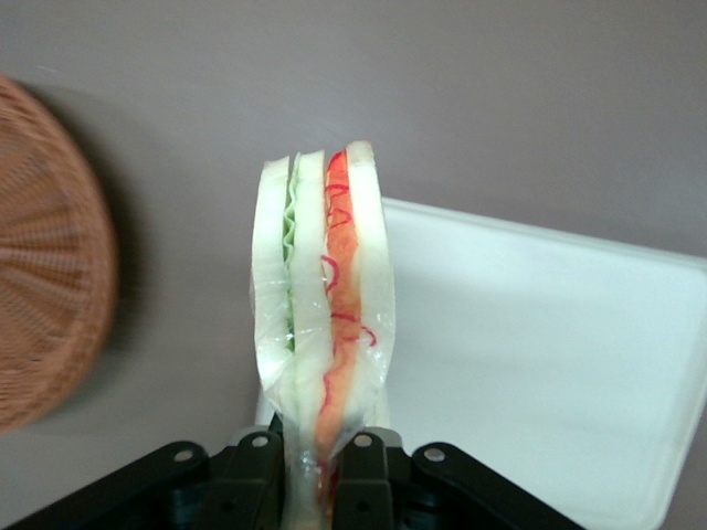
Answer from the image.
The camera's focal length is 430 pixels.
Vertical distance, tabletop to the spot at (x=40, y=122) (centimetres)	5.8
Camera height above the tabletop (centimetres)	35.4
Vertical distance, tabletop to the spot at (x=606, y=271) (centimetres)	0.0
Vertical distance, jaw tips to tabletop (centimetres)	20.1
